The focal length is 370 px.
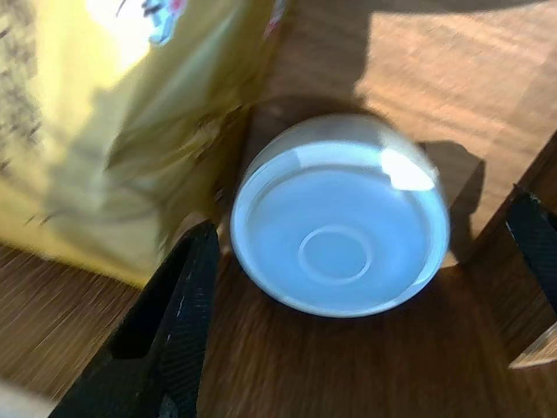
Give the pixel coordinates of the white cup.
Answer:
(339, 246)

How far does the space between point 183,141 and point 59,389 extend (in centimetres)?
10.2

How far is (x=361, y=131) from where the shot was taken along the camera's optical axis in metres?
0.13

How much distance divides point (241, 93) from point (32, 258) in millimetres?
116

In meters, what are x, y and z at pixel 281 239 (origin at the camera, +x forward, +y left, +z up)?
(0.137, -0.001, -0.011)

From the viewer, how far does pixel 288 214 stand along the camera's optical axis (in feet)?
0.43

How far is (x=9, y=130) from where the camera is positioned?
10.9 cm

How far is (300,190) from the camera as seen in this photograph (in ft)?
0.41

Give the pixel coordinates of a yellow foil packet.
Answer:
[52, 116]

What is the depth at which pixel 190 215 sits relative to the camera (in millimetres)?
146

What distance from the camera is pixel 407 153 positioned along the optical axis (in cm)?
12.1

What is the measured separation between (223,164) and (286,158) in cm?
4.2

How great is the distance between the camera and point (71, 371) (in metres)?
0.15

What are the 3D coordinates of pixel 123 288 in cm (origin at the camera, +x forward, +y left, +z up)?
(17.9, 7.1, -3.7)

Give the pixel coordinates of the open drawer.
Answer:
(459, 75)

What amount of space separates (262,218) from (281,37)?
72mm

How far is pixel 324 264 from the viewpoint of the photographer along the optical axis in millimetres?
138
